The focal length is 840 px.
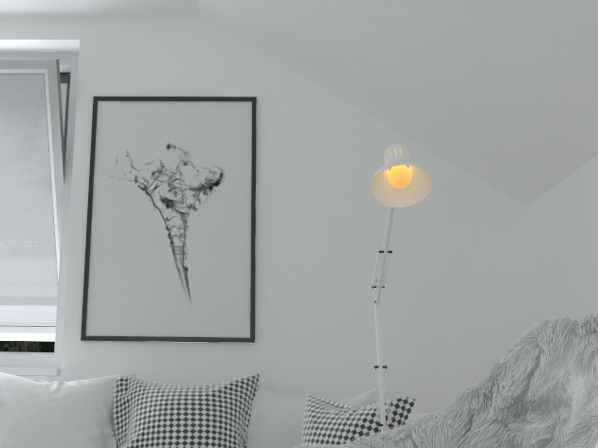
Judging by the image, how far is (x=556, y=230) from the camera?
3303 millimetres

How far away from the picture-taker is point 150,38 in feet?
12.2

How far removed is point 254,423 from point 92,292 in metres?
0.97

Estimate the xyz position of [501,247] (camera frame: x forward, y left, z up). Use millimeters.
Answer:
(3614, -846, -99)

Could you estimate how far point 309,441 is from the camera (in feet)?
8.69

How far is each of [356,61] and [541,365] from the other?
180 centimetres

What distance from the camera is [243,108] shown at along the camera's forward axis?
3676mm

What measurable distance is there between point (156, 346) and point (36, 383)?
0.57 meters

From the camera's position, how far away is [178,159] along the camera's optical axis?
11.8 feet

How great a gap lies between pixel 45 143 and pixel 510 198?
6.71 feet

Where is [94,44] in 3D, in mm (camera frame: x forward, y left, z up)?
(3712, 919, 806)

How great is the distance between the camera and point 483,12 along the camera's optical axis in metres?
2.53

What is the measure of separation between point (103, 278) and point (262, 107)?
1.02 metres

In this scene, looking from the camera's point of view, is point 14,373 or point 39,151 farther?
point 39,151

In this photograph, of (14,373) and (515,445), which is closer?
(515,445)

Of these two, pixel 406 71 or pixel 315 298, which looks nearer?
pixel 406 71

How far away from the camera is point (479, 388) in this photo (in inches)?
72.0

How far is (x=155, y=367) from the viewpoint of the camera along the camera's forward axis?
342cm

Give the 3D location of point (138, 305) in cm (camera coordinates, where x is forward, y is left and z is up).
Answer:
(347, 67, -34)

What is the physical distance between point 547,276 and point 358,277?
0.74 meters

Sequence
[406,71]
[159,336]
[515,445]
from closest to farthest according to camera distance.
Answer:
1. [515,445]
2. [406,71]
3. [159,336]

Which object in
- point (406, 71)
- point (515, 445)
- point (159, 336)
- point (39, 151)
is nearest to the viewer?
point (515, 445)

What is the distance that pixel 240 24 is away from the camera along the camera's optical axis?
358 cm
